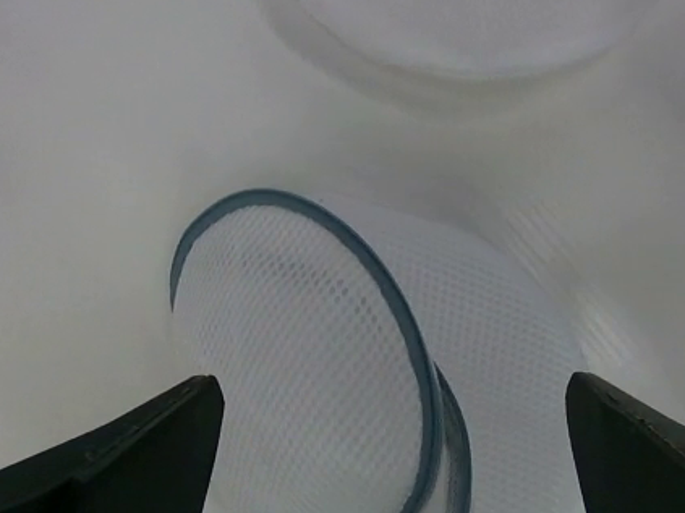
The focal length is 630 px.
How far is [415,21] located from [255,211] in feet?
0.373

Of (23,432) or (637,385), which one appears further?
(23,432)

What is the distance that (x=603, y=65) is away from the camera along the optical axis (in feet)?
1.040

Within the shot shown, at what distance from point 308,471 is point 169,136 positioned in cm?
19.1

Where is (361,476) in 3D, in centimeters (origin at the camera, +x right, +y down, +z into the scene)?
(0.7, 7.8, 21.8)

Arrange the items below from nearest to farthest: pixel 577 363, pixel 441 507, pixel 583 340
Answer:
pixel 441 507 < pixel 577 363 < pixel 583 340

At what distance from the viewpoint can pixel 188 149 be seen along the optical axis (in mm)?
334

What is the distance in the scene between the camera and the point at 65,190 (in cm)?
33.9

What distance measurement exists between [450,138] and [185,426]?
0.233 meters

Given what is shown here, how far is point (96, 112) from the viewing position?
0.342m

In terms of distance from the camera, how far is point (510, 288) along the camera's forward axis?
0.278m

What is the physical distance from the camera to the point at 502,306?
275 mm

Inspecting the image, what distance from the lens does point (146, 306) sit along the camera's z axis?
32.4 cm

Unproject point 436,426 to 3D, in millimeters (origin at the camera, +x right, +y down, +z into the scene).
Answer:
(31, 56, 203)

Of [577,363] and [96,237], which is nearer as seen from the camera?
[577,363]

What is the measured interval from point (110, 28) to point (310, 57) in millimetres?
106

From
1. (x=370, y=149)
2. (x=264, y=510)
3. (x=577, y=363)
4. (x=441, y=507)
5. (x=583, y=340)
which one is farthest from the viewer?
(x=370, y=149)

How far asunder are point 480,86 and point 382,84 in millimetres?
49

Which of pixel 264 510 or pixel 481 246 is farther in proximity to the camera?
pixel 481 246

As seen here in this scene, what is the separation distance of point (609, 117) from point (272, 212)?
0.180 m

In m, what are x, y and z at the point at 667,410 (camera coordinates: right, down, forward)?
(0.159, 0.075, 0.293)

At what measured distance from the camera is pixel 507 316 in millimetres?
274

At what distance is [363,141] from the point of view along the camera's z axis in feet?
1.066
